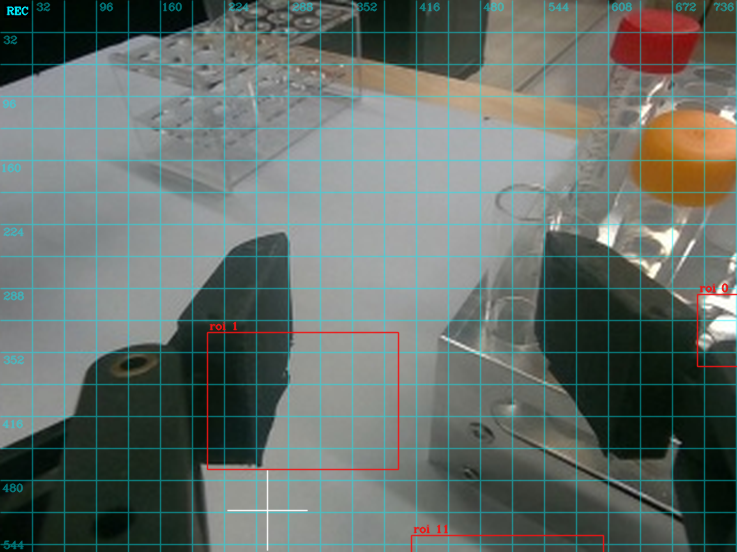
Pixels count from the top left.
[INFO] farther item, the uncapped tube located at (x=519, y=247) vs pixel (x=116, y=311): pixel (x=116, y=311)
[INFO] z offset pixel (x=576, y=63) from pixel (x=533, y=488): 2.044 m
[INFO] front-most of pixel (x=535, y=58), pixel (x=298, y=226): pixel (x=298, y=226)
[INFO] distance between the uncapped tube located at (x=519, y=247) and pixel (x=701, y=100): 0.185 m
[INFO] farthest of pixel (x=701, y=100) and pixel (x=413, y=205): pixel (x=413, y=205)
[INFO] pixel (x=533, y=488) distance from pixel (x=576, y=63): 2.447 m
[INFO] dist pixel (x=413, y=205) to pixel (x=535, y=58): 2.292 m
